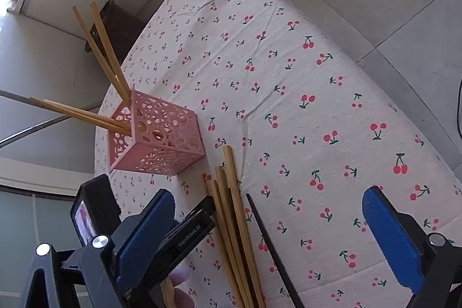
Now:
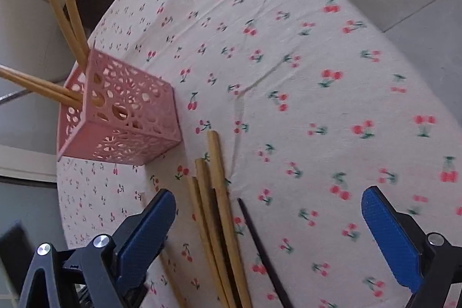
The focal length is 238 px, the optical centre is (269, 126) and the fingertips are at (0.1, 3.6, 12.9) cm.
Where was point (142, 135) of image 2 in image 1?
[174, 151]
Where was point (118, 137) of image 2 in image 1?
[157, 153]
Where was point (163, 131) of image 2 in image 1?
[190, 147]
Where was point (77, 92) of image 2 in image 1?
[120, 121]
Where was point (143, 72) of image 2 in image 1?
[172, 104]
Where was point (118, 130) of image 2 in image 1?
[157, 148]
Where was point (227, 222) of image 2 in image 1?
[239, 212]
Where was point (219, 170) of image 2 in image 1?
[233, 174]
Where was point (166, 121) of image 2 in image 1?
[192, 140]
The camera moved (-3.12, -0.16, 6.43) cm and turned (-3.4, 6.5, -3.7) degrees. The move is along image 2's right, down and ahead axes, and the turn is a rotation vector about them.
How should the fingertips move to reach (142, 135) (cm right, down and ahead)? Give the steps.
In image 1: (174, 151)
Lens distortion: too large to triangulate
Depth by eye: about 17.1 cm
Right of the camera: about -10.2 cm
Down from the camera: about 0.8 cm
Offset = (right, down, depth) - fingertips = (-10.2, 0.8, 17.1) - (0.1, 3.6, 12.9) = (-10.3, -2.8, 4.2) cm
If I closed now, would that point be between the fingertips? no
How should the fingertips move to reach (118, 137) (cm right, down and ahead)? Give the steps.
In image 1: (157, 153)
Lens distortion: too large to triangulate
Depth by eye: about 15.8 cm
Right of the camera: about -11.7 cm
Down from the camera: about 0.9 cm
Offset = (right, down, depth) - fingertips = (-11.7, 0.9, 15.8) - (0.1, 3.6, 12.9) = (-11.8, -2.7, 2.9) cm
If I closed now, would that point be between the fingertips? no
